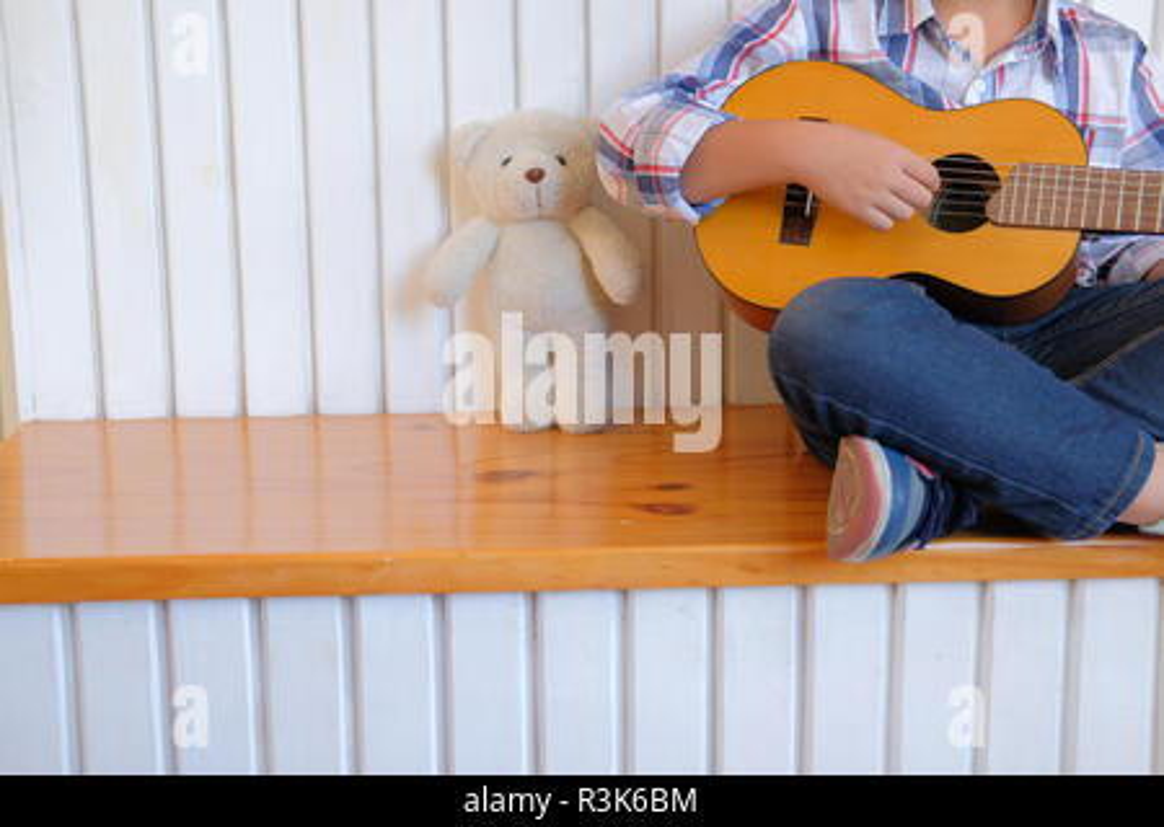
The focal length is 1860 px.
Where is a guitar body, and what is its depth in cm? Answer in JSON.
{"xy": [914, 249], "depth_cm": 145.0}
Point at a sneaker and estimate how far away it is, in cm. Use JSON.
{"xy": [875, 502], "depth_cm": 126.6}
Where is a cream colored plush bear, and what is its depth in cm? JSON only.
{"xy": [539, 249], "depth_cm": 166.6}
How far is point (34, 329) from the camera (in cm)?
171.5
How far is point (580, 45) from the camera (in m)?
1.71
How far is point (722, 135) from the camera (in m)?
1.46
